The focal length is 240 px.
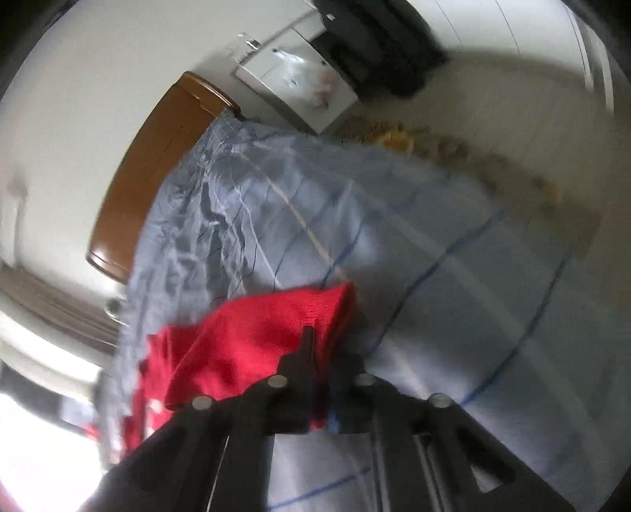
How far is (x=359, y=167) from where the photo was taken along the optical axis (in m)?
0.213

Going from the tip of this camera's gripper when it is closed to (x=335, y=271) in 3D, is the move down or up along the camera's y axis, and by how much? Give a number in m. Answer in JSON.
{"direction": "up", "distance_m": 0.035}

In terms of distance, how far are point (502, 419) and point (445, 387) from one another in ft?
0.101

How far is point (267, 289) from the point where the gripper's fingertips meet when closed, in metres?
0.098

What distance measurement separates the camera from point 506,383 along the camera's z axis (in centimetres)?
6.7

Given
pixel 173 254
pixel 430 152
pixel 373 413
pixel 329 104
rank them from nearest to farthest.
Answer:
pixel 373 413 < pixel 173 254 < pixel 430 152 < pixel 329 104

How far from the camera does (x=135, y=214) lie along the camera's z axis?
1.507 metres

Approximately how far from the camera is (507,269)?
0.093 m

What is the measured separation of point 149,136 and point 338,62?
4.839 ft

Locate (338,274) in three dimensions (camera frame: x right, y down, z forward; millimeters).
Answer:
(12, 3, 151)

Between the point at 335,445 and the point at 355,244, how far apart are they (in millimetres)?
119

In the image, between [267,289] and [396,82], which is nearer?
[267,289]

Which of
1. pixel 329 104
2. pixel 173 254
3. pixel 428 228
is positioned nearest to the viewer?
pixel 428 228

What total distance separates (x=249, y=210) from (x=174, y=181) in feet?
4.410

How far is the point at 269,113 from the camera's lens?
1.620 metres

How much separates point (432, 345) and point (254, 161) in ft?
1.410

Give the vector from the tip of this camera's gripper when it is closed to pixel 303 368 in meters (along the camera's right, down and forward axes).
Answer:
(-0.007, 0.000, -0.043)

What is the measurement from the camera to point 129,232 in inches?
61.32

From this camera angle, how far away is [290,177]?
26.2 cm

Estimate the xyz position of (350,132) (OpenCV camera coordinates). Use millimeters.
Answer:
(197, -873, 1368)

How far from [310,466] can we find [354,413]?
77 mm

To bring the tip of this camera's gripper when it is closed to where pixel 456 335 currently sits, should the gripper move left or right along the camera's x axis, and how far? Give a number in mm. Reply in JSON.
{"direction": "right", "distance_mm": 58}

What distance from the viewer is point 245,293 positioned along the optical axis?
244 millimetres

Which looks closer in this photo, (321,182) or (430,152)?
(321,182)

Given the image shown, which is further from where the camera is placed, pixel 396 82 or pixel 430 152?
pixel 396 82

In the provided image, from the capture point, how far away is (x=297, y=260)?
0.188 metres

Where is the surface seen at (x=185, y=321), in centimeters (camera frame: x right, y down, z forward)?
(-22.5, 8.8, 35.8)
